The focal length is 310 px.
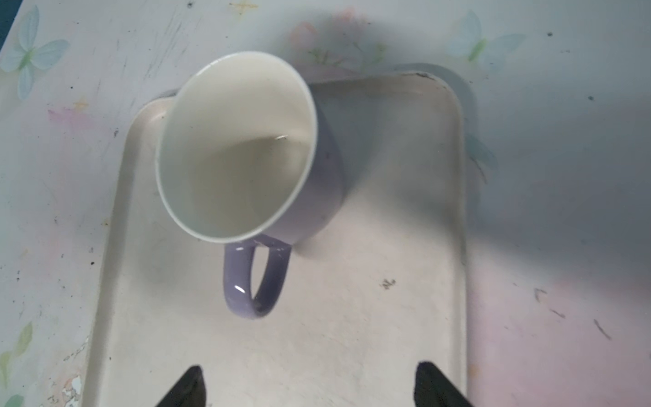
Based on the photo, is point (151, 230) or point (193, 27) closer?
point (151, 230)

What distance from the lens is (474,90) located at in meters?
0.212

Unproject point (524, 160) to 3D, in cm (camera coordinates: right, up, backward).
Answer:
(12.1, 2.5, -19.8)

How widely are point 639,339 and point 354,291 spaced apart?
14.7 centimetres

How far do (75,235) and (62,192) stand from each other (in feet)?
0.165

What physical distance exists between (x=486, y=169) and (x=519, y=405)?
0.125 metres

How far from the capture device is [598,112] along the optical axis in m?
0.194

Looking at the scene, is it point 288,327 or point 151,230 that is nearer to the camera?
point 288,327

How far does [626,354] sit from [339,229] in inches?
6.37

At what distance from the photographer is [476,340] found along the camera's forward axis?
187mm

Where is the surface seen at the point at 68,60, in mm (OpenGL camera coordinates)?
(-302, 156, -337)

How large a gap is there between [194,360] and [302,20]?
0.270 m

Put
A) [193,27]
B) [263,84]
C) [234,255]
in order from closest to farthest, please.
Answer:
[234,255]
[263,84]
[193,27]

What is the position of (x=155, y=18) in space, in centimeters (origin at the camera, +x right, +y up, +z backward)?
(-18.1, 18.3, -31.3)

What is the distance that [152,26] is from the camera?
0.312m

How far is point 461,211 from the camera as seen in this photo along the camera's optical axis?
20.0cm

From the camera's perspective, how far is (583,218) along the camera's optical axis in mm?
186

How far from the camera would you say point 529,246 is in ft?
0.621

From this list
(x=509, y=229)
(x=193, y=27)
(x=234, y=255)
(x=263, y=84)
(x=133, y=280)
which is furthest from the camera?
(x=193, y=27)

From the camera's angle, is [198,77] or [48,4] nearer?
[198,77]

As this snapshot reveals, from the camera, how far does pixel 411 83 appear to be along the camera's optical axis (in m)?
0.215

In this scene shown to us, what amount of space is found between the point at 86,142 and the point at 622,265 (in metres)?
0.440

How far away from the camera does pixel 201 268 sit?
0.785 ft
